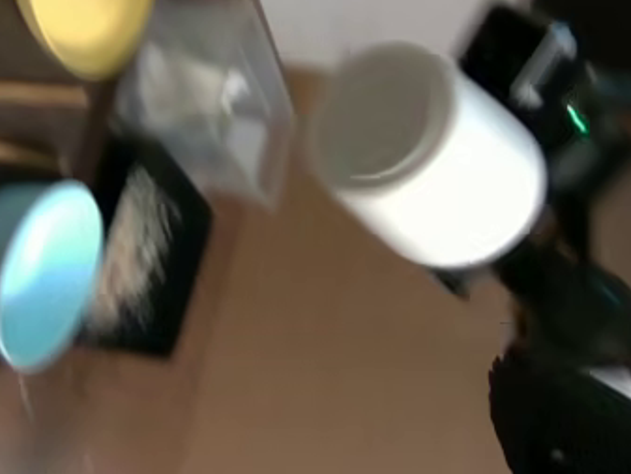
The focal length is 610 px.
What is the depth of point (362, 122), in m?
0.207
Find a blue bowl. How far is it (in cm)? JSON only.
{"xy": [25, 300], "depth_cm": 43.5}
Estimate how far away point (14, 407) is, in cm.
47.2
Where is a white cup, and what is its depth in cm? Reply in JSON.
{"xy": [427, 162], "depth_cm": 19.7}
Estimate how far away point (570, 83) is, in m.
0.304
